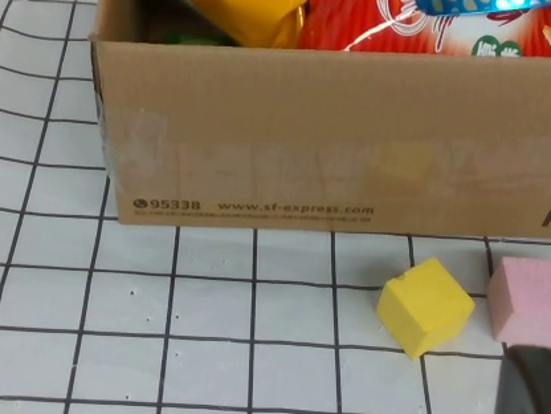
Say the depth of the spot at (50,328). Its depth is about 45.0 centimetres.
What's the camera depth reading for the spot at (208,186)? The camera is 46.2 centimetres from the spot at (208,186).
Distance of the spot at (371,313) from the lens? It's 47.1 centimetres away.
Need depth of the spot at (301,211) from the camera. That's 48.3 centimetres.
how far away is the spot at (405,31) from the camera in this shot Roughly 44.0 centimetres.
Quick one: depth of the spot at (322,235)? Around 50.2 centimetres.
